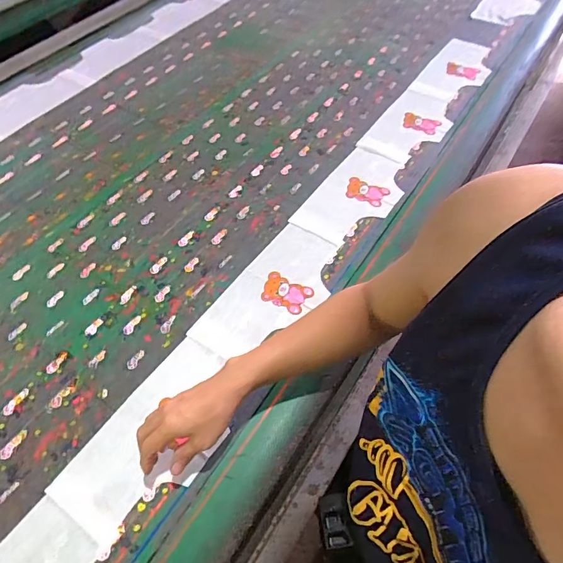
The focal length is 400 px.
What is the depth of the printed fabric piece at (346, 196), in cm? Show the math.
Endpoints: (390, 159), (321, 237)
Actual size ≈ 21.4 cm
Size in pixels = sqrt((390 - 321)^2 + (237 - 159)^2) = 104 px
Depth = focal length * actual size / size in pixels = 400 * 21.4 / 104 = 82.3 cm
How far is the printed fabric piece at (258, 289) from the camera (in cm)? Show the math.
Endpoints: (326, 241), (216, 354)
Actual size ≈ 27.4 cm
Size in pixels = sqrt((326 - 216)^2 + (354 - 241)^2) = 158 px
Depth = focal length * actual size / size in pixels = 400 * 27.4 / 158 = 69.4 cm
